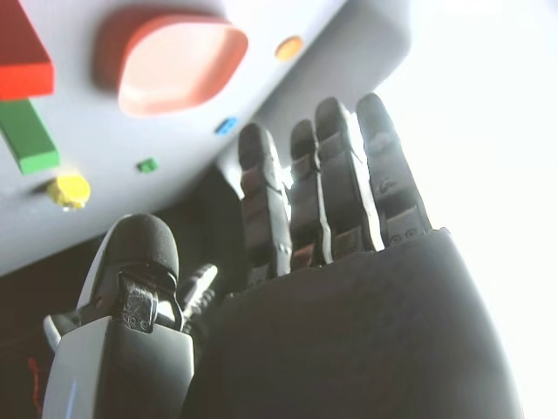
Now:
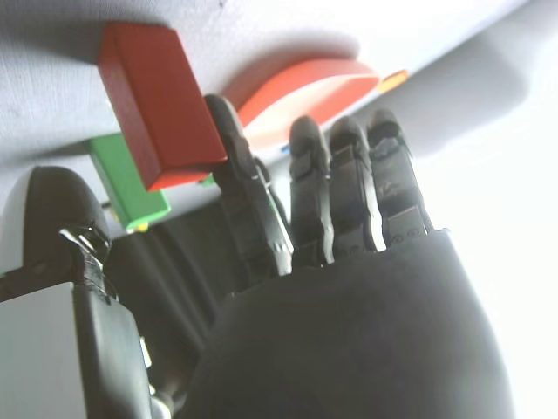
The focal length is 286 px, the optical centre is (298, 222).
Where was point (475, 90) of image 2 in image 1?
[368, 48]
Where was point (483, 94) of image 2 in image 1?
[375, 50]
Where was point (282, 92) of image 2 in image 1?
[137, 40]
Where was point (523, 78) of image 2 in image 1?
[403, 28]
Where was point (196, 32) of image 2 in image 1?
out of view
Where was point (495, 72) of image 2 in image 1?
[379, 28]
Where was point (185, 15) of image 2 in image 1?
out of view
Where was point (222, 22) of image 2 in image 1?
out of view
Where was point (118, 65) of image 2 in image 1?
out of view
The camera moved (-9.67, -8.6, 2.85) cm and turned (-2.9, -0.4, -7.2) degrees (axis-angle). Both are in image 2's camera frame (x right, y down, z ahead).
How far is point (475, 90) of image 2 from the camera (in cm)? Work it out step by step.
In image 1: (368, 48)
Lens distortion: small
With the camera's turn undone = (368, 48) rotated by (2.9, 0.4, 7.2) degrees = (395, 38)
Disparity in x = 395 - 475 = -80 px
Pixels from centre = 395 - 298 = 97 px
Depth = (focal length * move right - pixels from centre * move ahead) / disparity = (286 * (-9.67) - 97 * 2.85) / (-80) = (-2765.62 - 276.45) / (-80) = -3042.07 / (-80) = 38.0 cm
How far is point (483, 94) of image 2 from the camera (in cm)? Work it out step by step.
In image 1: (375, 50)
Lens distortion: small
With the camera's turn undone = (375, 50) rotated by (2.9, 0.4, 7.2) degrees = (402, 41)
Disparity in x = 402 - 483 = -81 px
Pixels from centre = 402 - 298 = 104 px
Depth = (focal length * move right - pixels from centre * move ahead) / disparity = (286 * (-9.67) - 104 * 2.85) / (-81) = (-2765.62 - 296.4) / (-81) = -3062.02 / (-81) = 37.8 cm
